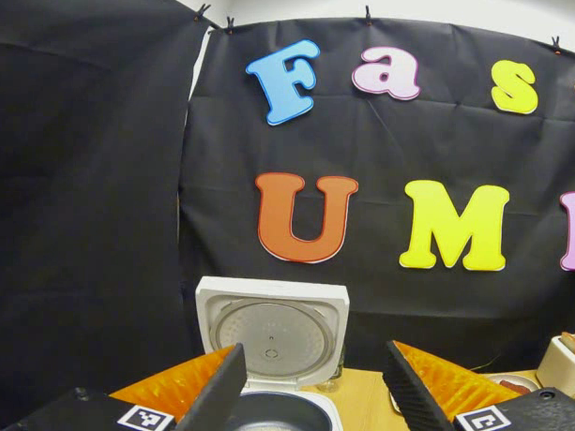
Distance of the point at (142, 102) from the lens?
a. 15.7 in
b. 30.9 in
b

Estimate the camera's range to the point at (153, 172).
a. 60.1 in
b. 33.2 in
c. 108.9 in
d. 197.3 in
b

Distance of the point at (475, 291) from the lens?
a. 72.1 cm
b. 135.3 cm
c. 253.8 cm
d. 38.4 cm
a

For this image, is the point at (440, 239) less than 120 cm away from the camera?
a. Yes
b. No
a

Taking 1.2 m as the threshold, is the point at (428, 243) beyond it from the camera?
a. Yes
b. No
b

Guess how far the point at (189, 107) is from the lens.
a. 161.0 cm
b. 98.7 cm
b

